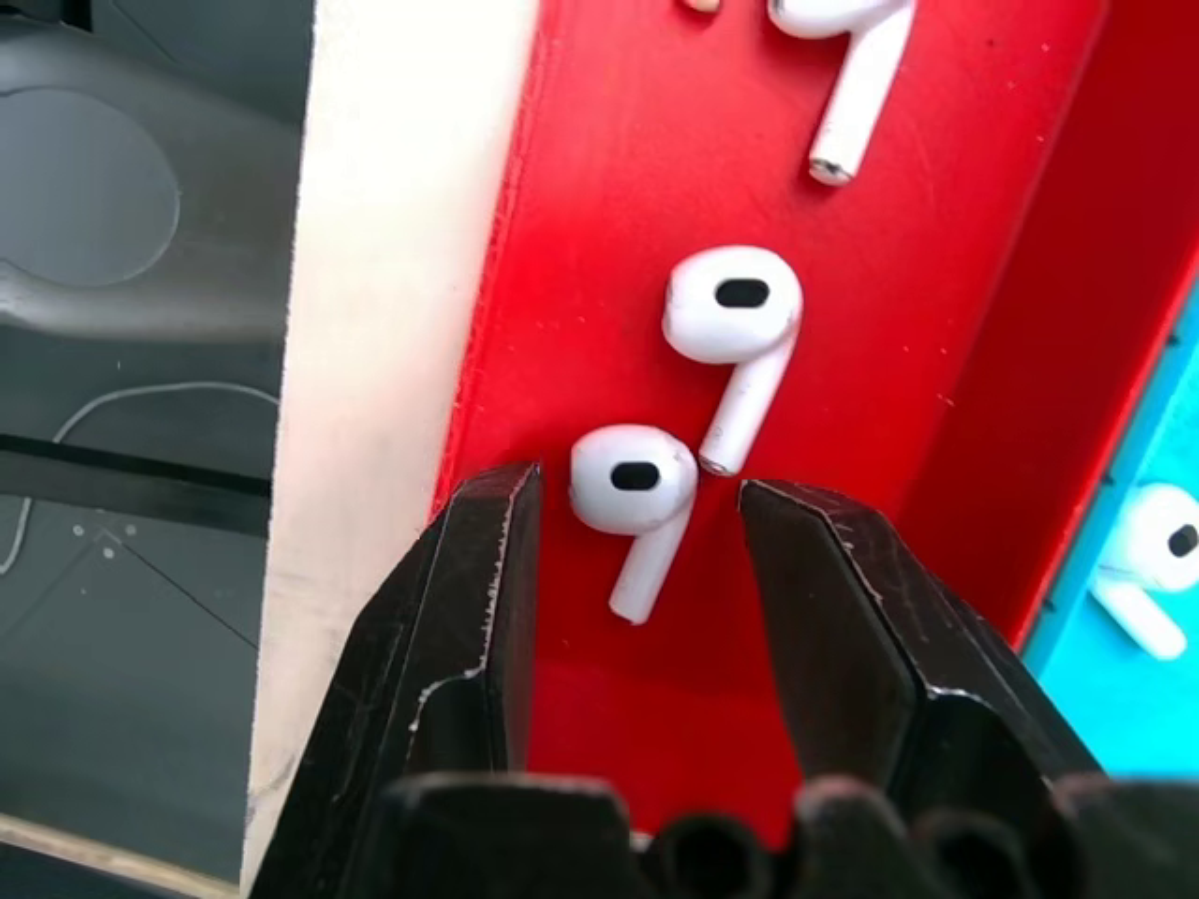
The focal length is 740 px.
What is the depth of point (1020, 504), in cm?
8.9
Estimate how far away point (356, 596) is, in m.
0.114
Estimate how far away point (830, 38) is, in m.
0.093
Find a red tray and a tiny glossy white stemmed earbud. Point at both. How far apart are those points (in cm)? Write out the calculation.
Red tray: pixel (956, 392), depth ≈ 10.6 cm
Tiny glossy white stemmed earbud: pixel (1151, 553), depth ≈ 10.4 cm
Gap across the image ≈ 3.5 cm
Depth gap = 10.6 - 10.4 = 0.2 cm
Straight-line distance = sqrt(gap across the image^2 + depth gap^2) = sqrt(3.5^2 + 0.2^2) = 3.5 cm
